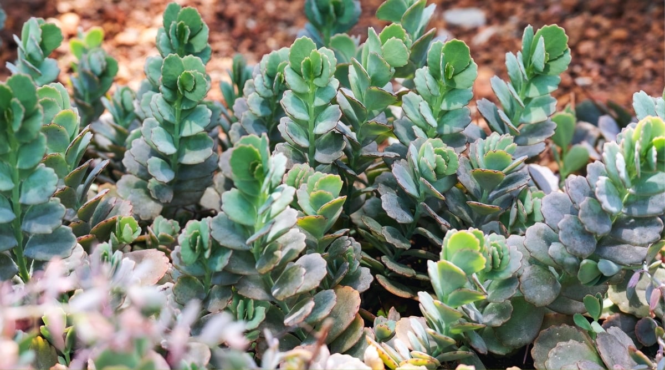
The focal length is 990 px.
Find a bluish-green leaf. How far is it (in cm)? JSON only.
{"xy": [50, 244], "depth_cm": 75.1}
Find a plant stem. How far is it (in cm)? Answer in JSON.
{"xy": [16, 209], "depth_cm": 73.0}
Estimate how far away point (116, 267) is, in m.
0.740
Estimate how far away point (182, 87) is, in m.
0.816
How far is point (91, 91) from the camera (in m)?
1.008
